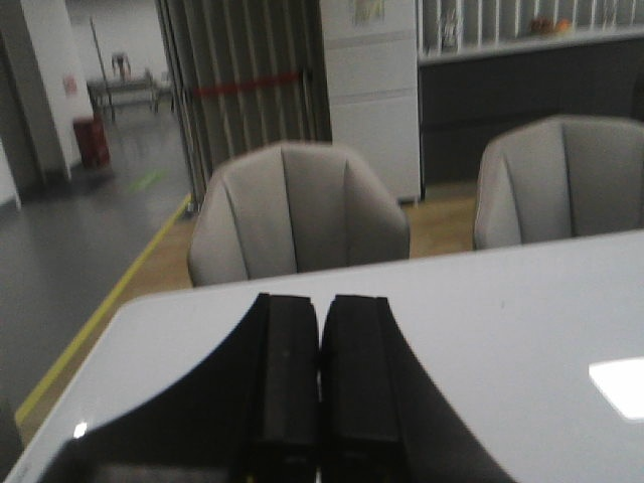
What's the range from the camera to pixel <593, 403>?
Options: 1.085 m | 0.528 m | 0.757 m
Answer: 0.528 m
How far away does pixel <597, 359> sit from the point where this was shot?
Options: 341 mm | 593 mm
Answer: 593 mm
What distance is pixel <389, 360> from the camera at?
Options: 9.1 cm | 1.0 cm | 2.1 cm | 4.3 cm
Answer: 9.1 cm
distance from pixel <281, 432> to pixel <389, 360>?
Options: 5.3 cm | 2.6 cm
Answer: 2.6 cm
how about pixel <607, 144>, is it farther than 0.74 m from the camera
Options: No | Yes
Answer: Yes
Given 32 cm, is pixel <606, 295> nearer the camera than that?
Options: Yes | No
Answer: No
